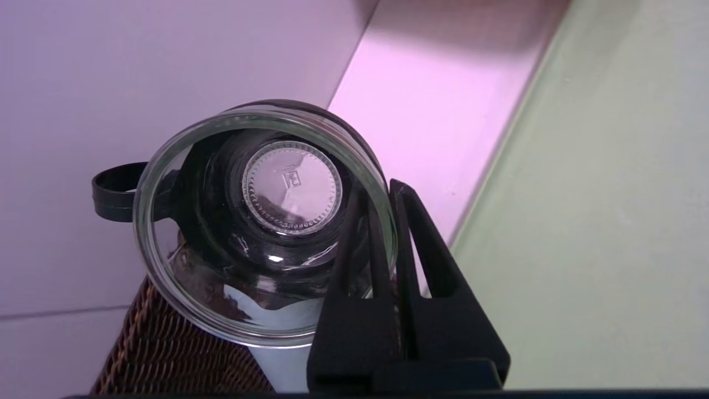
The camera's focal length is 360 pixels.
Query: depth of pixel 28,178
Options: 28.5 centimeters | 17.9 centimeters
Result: 17.9 centimeters
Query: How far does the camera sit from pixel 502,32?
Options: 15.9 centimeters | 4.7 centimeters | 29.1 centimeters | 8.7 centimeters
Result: 29.1 centimeters
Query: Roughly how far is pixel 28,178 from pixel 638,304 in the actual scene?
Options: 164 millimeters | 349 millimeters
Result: 349 millimeters
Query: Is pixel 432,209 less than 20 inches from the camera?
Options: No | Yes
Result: Yes
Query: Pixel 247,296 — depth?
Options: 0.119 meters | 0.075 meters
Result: 0.119 meters
